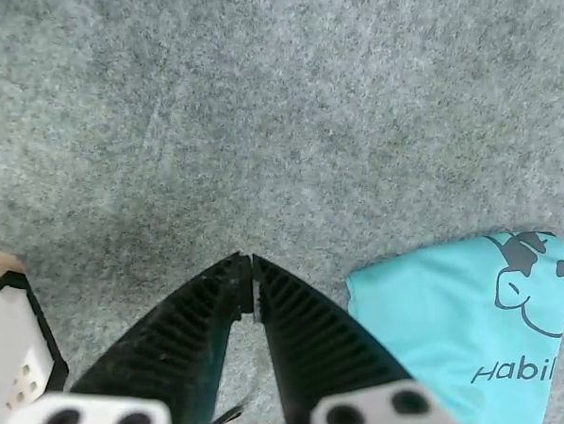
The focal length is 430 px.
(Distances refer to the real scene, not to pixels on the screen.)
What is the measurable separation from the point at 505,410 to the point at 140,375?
28.2 cm

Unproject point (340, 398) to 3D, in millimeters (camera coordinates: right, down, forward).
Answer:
(10, 34, 78)

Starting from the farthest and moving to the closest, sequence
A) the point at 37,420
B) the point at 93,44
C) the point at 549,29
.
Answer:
1. the point at 549,29
2. the point at 93,44
3. the point at 37,420

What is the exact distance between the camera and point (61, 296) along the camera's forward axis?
0.706ft

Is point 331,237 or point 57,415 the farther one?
point 331,237

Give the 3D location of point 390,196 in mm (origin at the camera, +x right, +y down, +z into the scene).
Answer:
(61, -8, 238)

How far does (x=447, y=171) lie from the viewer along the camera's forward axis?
0.789 ft

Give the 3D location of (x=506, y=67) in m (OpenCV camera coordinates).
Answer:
(0.119, -0.076, 0.226)

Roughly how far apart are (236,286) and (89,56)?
12.9 cm

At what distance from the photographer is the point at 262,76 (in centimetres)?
20.1

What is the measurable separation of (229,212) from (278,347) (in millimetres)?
127

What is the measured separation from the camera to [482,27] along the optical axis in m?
0.215

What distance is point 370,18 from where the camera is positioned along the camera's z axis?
20.2 cm

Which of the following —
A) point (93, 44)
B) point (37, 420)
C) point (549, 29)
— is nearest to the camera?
point (37, 420)

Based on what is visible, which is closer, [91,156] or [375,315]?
[91,156]

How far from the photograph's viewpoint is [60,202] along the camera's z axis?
0.660 ft

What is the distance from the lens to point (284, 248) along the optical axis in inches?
9.20

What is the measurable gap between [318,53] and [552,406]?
32.5 cm

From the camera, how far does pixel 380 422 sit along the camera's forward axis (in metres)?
0.072

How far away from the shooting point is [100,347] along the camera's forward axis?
0.229 metres

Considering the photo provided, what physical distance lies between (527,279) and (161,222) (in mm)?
211

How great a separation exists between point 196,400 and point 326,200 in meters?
0.157

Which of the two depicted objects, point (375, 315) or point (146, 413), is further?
point (375, 315)
